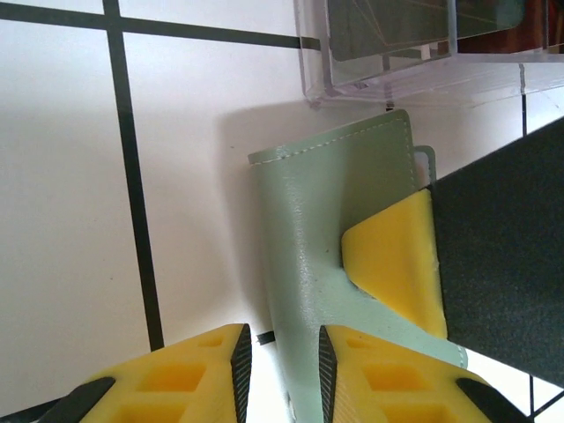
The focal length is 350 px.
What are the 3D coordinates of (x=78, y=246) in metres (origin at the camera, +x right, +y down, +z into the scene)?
(-0.054, 0.009, 0.092)

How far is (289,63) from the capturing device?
0.119m

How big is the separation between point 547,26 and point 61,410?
0.531ft

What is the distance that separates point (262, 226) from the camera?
0.111m

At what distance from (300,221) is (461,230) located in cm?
4.7

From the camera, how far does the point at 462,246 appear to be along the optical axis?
79mm

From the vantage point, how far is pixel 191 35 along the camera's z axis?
10.3 cm

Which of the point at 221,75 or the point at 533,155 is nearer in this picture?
the point at 533,155

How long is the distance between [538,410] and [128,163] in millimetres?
261

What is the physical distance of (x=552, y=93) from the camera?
0.201 meters

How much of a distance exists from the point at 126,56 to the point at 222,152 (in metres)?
0.037

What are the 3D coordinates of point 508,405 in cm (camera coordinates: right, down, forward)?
(3.6, 3.1, 5.5)

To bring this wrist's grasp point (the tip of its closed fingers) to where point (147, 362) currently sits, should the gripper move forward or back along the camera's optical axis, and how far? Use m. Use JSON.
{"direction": "back", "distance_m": 0.024}

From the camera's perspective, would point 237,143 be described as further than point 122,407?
Yes

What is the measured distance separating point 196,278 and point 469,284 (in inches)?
2.94

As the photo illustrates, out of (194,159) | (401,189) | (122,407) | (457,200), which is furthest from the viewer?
(401,189)

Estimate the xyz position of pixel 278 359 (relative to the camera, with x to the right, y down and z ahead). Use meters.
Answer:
(-0.001, 0.052, 0.123)

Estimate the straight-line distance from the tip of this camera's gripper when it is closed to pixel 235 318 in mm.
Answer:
26

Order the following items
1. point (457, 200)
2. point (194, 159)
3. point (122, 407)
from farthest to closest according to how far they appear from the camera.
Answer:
point (194, 159)
point (457, 200)
point (122, 407)

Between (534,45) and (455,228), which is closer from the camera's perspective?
(455,228)

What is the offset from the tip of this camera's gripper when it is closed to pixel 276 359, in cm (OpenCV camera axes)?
(-0.3, 1.7, 2.8)

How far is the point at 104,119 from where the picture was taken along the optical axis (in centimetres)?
9.4

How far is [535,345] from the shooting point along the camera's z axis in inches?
2.66

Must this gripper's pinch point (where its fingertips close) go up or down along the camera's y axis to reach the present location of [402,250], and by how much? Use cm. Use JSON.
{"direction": "up", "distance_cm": 2.5}

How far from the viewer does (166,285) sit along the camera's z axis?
0.338ft

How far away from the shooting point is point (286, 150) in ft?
0.352

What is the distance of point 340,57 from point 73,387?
129mm
